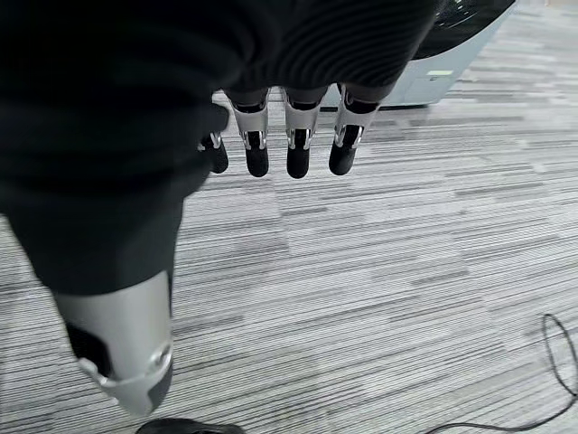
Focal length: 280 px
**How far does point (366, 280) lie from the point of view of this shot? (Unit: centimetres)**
about 65.3cm

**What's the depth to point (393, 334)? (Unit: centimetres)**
about 61.0cm

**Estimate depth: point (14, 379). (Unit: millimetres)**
about 477mm

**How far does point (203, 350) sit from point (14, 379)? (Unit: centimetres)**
about 31.2cm

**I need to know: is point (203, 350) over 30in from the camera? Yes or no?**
no

